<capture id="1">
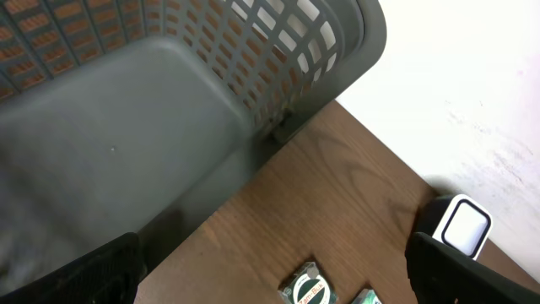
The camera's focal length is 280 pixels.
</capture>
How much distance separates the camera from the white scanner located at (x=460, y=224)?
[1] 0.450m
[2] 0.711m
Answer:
1
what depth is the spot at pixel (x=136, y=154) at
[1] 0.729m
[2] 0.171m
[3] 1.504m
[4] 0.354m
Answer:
4
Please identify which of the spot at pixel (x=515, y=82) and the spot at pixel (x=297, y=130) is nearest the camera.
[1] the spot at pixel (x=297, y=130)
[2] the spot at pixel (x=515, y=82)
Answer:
1
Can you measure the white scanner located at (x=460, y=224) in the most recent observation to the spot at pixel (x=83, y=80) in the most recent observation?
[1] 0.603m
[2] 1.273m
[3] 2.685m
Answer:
1
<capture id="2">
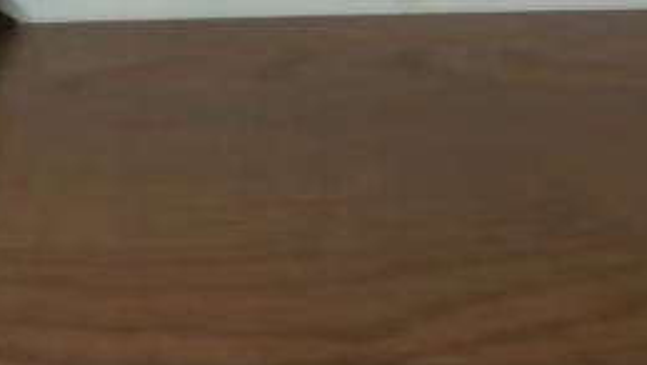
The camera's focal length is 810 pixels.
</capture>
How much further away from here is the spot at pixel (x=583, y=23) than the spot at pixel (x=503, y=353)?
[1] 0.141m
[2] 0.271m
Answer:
2
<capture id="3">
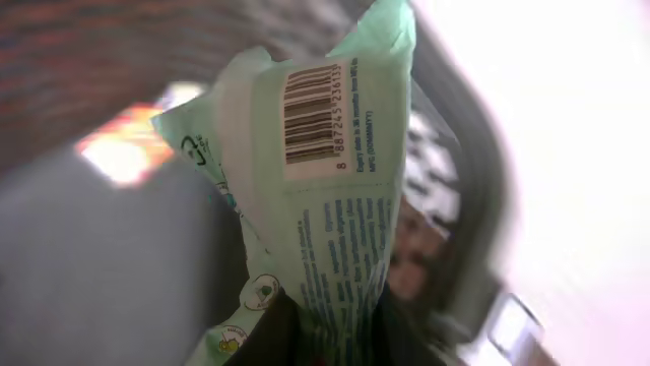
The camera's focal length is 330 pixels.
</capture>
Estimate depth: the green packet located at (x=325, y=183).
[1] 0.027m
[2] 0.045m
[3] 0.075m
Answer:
3
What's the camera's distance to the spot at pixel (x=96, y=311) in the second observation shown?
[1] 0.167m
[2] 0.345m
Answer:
2
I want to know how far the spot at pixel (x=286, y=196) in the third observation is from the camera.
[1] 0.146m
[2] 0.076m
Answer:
2
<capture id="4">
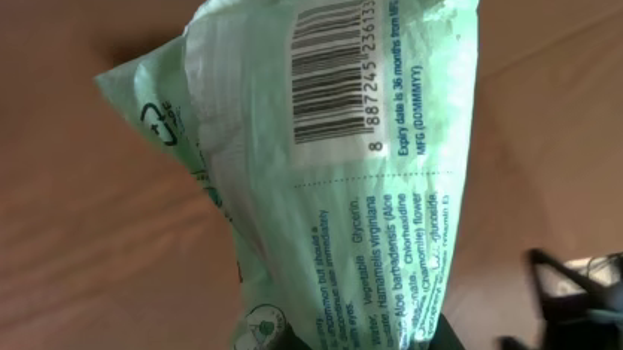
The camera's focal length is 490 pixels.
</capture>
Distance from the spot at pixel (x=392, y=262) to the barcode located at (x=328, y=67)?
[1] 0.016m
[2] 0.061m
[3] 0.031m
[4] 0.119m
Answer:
3
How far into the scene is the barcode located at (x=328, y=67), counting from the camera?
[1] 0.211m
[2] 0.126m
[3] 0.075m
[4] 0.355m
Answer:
3
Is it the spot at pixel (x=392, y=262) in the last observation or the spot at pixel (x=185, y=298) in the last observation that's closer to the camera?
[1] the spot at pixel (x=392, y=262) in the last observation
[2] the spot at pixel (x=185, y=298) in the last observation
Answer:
1
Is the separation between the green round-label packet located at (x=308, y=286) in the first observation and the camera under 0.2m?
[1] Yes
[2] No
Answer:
2
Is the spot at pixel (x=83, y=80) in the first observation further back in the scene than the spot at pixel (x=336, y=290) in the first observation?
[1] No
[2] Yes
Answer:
1
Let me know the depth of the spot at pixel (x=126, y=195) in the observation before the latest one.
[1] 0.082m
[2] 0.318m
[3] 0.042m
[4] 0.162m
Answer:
2
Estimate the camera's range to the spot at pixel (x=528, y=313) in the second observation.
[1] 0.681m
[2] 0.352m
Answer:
2
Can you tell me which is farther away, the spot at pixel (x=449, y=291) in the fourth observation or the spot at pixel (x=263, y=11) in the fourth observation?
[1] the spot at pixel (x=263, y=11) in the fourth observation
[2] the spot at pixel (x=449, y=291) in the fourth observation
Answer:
2
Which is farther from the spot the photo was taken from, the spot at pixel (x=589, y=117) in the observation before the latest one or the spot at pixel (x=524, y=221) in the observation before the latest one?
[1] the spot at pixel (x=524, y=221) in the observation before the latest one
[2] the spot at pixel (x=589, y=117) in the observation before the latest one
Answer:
1
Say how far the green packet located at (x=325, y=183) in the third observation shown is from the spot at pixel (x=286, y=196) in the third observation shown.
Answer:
0.009m
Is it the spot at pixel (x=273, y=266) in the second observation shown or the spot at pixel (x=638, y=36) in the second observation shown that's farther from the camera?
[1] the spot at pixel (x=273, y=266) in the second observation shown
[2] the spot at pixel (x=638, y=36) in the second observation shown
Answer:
2
